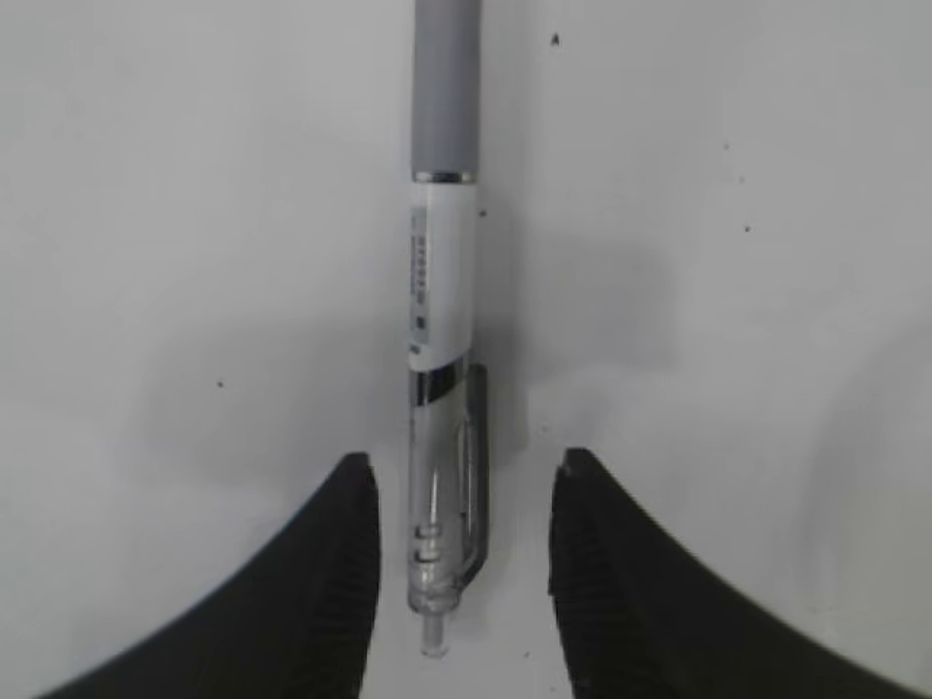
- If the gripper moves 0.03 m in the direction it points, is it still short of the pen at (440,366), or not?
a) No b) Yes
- a
